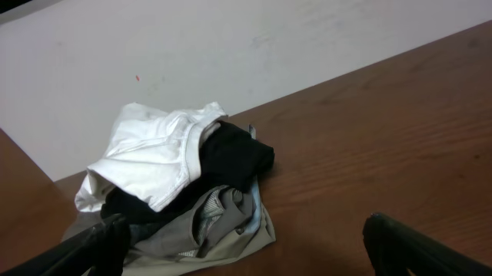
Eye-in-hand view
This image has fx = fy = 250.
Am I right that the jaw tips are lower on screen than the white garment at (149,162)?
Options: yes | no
yes
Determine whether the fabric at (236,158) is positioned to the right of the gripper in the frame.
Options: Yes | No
No
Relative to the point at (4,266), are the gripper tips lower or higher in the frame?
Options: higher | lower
higher
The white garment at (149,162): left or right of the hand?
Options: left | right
left
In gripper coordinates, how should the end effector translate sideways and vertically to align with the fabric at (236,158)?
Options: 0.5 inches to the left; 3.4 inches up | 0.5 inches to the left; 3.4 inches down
0.5 inches to the left; 3.4 inches down
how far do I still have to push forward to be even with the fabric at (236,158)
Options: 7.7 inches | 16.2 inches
7.7 inches
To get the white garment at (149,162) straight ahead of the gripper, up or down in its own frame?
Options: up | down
down
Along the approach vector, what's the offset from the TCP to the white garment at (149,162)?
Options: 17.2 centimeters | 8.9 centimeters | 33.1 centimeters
17.2 centimeters
